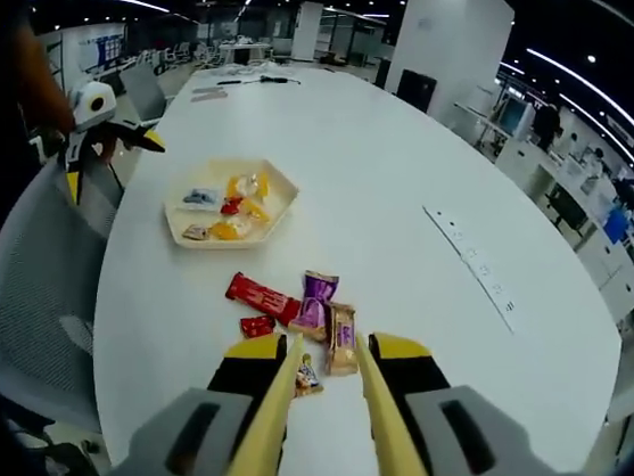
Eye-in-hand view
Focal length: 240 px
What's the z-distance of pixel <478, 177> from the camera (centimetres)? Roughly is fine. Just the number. 62
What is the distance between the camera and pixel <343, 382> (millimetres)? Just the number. 217
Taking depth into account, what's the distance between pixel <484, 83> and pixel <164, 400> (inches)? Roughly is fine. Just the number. 145
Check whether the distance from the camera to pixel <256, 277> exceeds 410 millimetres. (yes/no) no
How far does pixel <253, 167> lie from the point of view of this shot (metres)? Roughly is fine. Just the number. 0.41
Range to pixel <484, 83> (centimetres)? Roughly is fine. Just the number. 206
